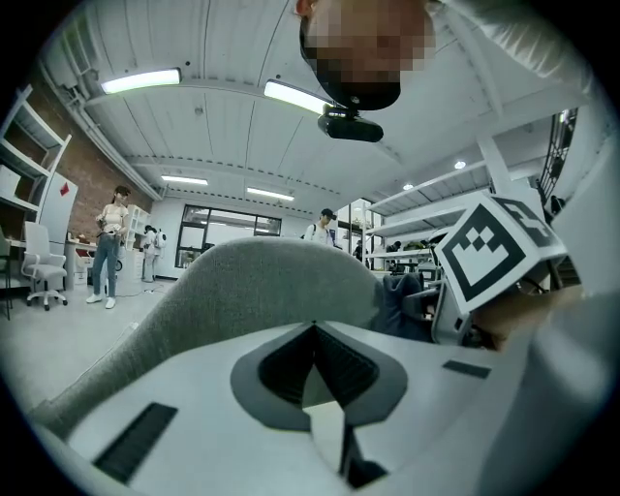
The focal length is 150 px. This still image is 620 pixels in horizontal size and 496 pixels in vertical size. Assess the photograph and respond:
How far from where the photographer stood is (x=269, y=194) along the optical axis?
3.497 m

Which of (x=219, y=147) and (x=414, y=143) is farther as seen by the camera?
(x=219, y=147)

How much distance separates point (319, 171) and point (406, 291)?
3446 millimetres

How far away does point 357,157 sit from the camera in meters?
2.506

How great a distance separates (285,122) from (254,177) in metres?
1.601

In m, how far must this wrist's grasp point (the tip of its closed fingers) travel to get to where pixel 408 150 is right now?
3.235

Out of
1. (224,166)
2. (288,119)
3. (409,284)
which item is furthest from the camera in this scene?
(224,166)

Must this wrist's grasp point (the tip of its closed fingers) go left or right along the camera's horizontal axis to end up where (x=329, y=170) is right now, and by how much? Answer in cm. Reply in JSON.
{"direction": "right", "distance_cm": 43.8}

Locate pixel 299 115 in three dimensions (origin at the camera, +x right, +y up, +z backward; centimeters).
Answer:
(-15.1, 197.4, -170.8)

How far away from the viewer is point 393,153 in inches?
86.86

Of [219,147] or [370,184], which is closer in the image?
[219,147]

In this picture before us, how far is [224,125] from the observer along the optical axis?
1.764 meters

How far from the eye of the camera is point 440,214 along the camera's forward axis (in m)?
1.315

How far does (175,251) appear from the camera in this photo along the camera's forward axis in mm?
3632

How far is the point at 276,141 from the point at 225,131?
934mm

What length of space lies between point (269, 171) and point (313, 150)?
4.056ft

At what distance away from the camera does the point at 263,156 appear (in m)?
2.623

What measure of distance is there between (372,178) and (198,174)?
4.404 meters

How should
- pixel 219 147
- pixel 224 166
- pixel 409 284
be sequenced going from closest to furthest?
pixel 409 284 → pixel 219 147 → pixel 224 166

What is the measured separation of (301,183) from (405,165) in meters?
2.445

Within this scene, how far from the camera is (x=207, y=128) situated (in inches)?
68.87

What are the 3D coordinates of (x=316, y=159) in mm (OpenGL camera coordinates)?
(127, 1826, -2691)

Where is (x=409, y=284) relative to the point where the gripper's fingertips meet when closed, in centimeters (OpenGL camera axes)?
(14.1, 0.0, -8.1)

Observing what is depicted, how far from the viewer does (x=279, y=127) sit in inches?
75.97

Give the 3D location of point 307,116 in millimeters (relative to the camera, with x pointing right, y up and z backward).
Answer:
(-35, 1865, -1635)

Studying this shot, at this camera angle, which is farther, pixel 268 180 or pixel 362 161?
pixel 268 180
